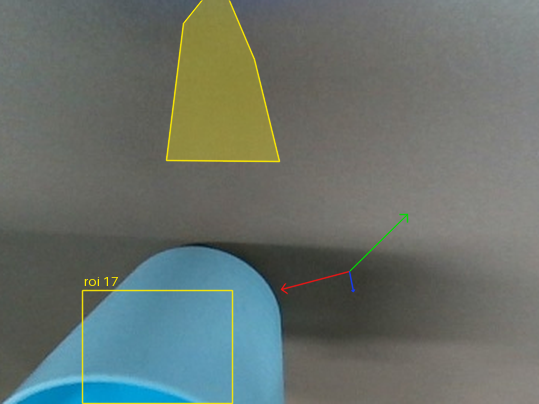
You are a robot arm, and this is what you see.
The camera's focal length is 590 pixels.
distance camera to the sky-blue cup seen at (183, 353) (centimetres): 14.1
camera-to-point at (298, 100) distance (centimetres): 18.0
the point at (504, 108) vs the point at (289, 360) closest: point at (504, 108)
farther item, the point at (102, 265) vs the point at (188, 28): point at (102, 265)
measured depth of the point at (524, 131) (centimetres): 17.3
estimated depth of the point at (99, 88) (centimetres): 18.7
